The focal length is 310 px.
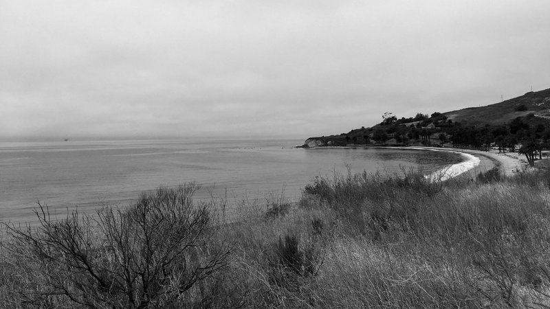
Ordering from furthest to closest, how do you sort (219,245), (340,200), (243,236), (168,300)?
(340,200) > (243,236) > (219,245) > (168,300)

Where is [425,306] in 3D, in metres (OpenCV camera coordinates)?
(1.44, 1.46, 2.96)

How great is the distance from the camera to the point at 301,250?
537 cm

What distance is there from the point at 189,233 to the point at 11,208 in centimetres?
2580

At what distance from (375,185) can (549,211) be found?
6.14 metres

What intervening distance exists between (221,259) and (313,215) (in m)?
5.33

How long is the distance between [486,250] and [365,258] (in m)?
1.66

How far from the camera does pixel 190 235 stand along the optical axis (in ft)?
14.6

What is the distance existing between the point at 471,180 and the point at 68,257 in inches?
729

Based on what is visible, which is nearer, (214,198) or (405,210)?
(405,210)

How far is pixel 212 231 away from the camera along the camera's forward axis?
7.48m

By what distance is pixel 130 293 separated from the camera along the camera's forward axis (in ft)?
10.1

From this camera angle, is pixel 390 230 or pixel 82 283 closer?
pixel 82 283

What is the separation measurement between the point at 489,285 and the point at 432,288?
0.55 m

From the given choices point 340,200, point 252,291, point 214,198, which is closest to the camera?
point 252,291

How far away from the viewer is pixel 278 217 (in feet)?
33.9

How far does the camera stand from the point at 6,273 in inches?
206

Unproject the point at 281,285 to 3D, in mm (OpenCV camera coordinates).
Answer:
(87, 1754, 4148)

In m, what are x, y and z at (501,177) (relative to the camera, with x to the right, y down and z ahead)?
(12.30, 1.25, 16.83)

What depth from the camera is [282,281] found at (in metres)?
4.34

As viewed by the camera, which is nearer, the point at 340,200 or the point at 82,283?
the point at 82,283

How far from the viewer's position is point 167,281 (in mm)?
3742

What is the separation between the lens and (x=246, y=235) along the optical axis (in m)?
7.15
